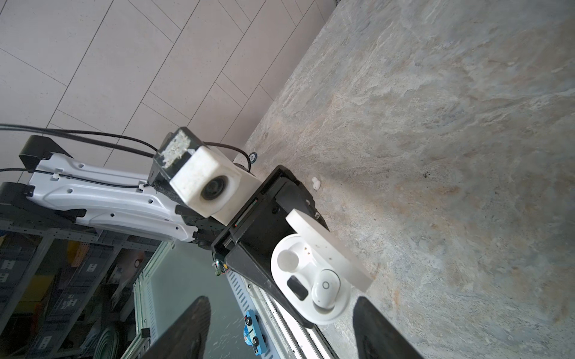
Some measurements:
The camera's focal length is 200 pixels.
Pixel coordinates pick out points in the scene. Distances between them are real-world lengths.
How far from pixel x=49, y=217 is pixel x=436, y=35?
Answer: about 0.773 m
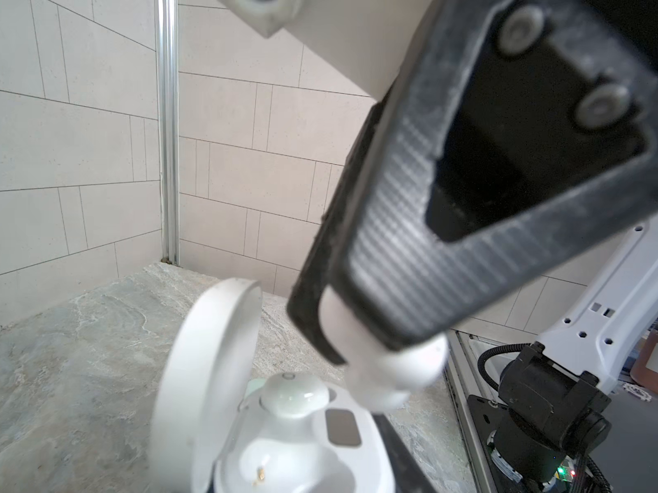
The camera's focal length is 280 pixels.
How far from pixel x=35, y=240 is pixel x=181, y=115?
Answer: about 0.394 m
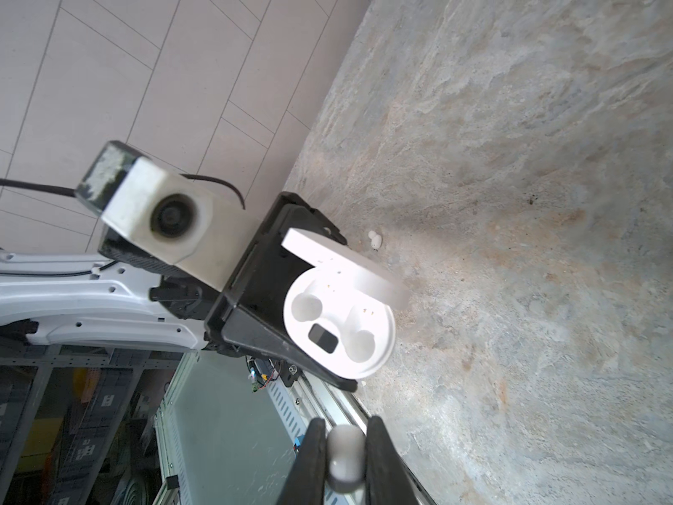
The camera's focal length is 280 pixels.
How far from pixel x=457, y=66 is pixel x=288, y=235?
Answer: about 0.465 m
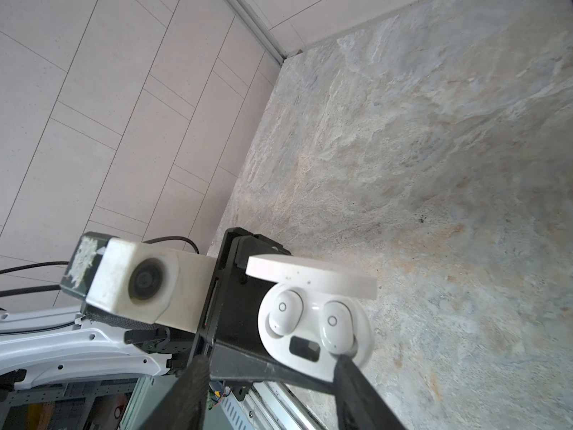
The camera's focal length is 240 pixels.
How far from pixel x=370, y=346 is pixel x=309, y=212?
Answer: about 0.405 m
